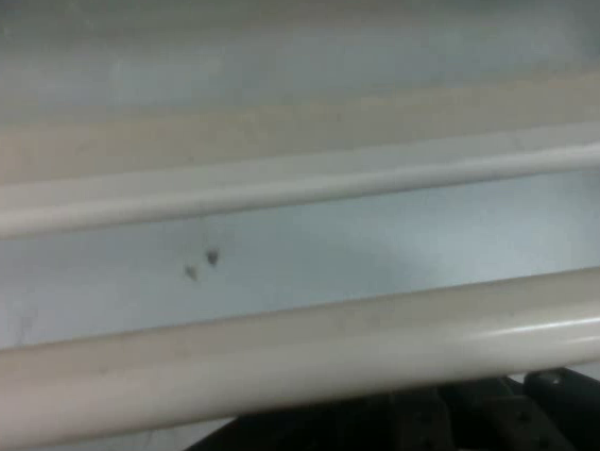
**Could you estimate how far the surface at [131, 110] is from the camera?**
12.7 inches.

**Report the depth value at the surface at [134, 42].**
13.2 inches.

**What is the depth value of the surface at [564, 56]?**
13.4 inches.

**Find the depth of the surface at [228, 254].**
11.7 inches.

**Along the viewing direction, how far away is the surface at [333, 72]?**
13.1 inches.

**Check: the surface at [246, 219] nearer than 20 inches to camera? Write 1 for yes and 0 for no.**
1

**Are the camera and the surface at [64, 281] more than 15 inches apart? Write 1 for yes and 0 for no.**
0

